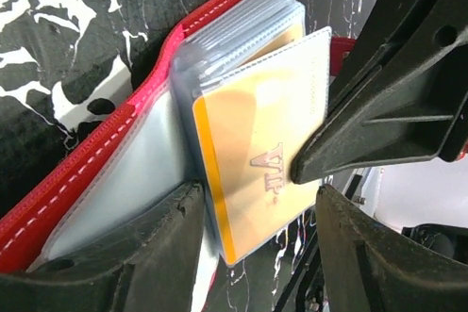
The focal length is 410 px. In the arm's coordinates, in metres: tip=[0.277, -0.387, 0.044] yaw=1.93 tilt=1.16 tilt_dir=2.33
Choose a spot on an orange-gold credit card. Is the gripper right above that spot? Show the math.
Orange-gold credit card: pixel (259, 114)
Going straight down, the gripper lands at: (243, 185)
Error right in the picture ≈ 0.005 m
Error up in the picture ≈ 0.028 m
Picture right, in the arm's axes = (cos(yaw), sin(yaw)) = (cos(1.93), sin(1.93)) = (-0.352, 0.936)
Picture up, in the arm's axes = (-sin(yaw), cos(yaw)) = (-0.936, -0.352)
Move = error right · picture right + error up · picture up = 0.005 · (-0.352, 0.936) + 0.028 · (-0.936, -0.352) = (-0.028, -0.005) m
Goal = tip + move = (0.277, -0.387) + (-0.028, -0.005) = (0.249, -0.392) m
Length of the move = √((-0.028)² + (-0.005)²) = 0.028 m
Lined up (within 0.02 m)? 0.028 ≥ 0.02, so no
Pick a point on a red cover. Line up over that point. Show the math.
Red cover: pixel (6, 250)
Going straight down, the gripper lands at: (243, 185)
Error right in the picture ≈ -0.074 m
Error up in the picture ≈ 0.026 m (measured parallel to the ground, though from here the point appears below the landing spot)
Picture right, in the arm's axes = (cos(yaw), sin(yaw)) = (cos(1.93), sin(1.93)) = (-0.352, 0.936)
Picture up, in the arm's axes = (-sin(yaw), cos(yaw)) = (-0.936, -0.352)
Move = error right · picture right + error up · picture up = -0.074 · (-0.352, 0.936) + 0.026 · (-0.936, -0.352) = (0.002, -0.078) m
Goal = tip + move = (0.277, -0.387) + (0.002, -0.078) = (0.279, -0.465) m
Length of the move = √(0.002² + (-0.078)²) = 0.078 m
Lined up before the move (within 0.02 m)? 0.078 ≥ 0.02, so no
